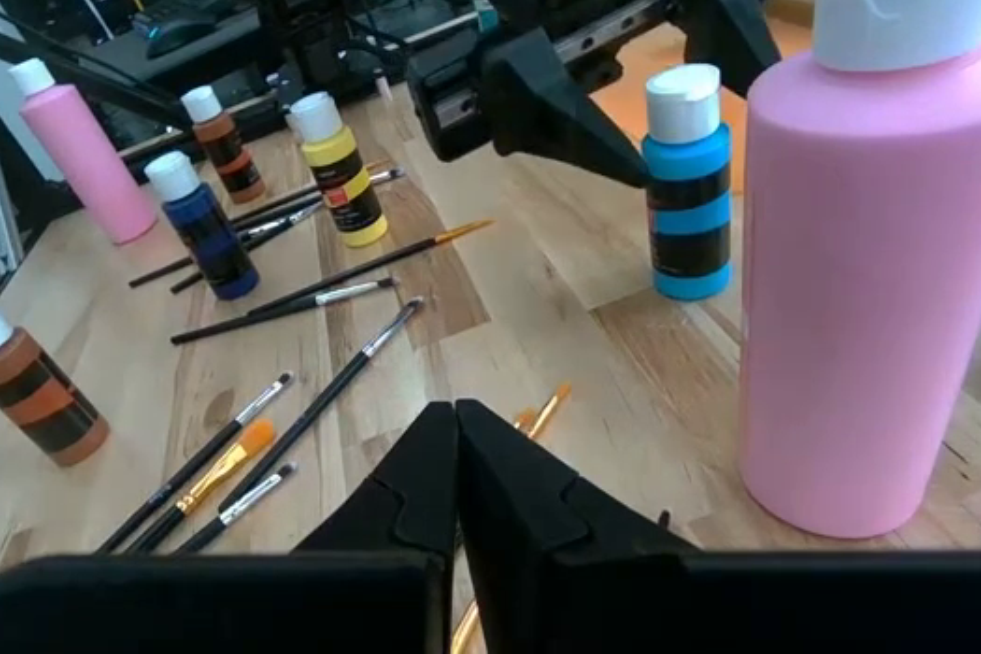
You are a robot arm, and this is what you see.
Looking at the tall pink white-capped bottle at (867,150) and the yellow bottle at (331,150), the one closer to the robot's fingers is the tall pink white-capped bottle.
